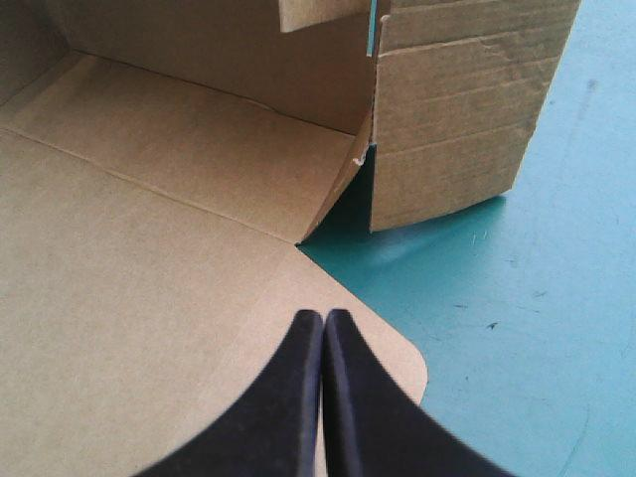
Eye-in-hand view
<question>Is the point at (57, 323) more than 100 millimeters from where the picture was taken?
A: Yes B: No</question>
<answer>A</answer>
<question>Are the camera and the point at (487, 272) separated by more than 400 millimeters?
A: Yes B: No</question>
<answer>B</answer>
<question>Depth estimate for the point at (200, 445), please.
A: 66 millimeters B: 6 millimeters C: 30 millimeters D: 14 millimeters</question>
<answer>A</answer>
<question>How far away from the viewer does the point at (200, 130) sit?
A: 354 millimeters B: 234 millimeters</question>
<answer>A</answer>
